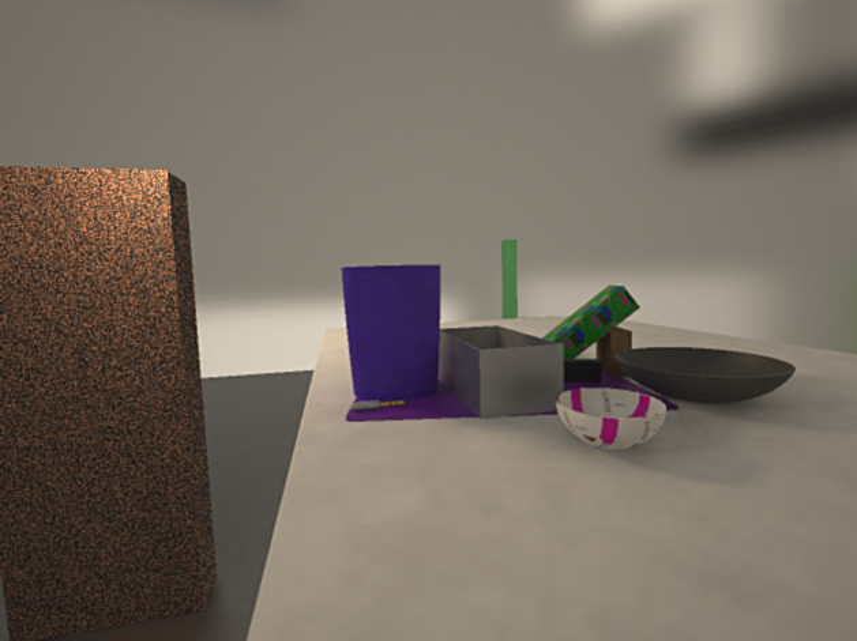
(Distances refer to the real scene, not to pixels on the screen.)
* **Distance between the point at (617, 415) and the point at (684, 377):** 9.7 centimeters
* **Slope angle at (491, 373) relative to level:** 90°
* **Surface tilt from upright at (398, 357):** 4°
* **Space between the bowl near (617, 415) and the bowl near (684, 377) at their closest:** 7.4 centimeters
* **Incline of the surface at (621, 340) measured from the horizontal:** 90°
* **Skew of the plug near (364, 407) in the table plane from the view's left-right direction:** 12°
